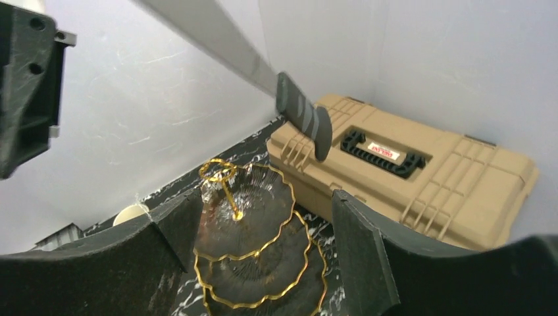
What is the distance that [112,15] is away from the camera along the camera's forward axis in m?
0.629

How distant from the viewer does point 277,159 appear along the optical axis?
1.970 feet

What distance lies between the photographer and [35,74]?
196 millimetres

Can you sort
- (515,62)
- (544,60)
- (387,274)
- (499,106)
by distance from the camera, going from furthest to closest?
(499,106)
(515,62)
(544,60)
(387,274)

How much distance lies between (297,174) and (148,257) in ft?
1.611

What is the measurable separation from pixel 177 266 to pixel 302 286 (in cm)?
48.7

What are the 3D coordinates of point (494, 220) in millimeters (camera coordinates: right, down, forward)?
(294, 81, 386)

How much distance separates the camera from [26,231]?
725 millimetres

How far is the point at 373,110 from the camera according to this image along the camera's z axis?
0.611 m

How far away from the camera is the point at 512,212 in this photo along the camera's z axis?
1.354 ft

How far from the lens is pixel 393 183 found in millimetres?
458

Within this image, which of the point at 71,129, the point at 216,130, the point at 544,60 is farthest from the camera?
the point at 216,130

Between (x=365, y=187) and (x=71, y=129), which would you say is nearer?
(x=365, y=187)

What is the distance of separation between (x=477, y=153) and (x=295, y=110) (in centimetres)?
45.5

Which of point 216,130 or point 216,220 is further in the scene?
point 216,130

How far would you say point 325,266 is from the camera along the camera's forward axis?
1.879 ft

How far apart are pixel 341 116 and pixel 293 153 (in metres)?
0.140

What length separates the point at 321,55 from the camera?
763 mm

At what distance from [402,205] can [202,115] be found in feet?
2.152

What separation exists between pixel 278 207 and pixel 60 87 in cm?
28.3

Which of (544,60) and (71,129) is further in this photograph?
(71,129)

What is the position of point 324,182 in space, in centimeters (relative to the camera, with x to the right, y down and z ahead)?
(8.2, 4.0, 52.6)

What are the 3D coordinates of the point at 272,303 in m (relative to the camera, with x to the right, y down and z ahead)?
(-0.014, 0.269, 0.537)
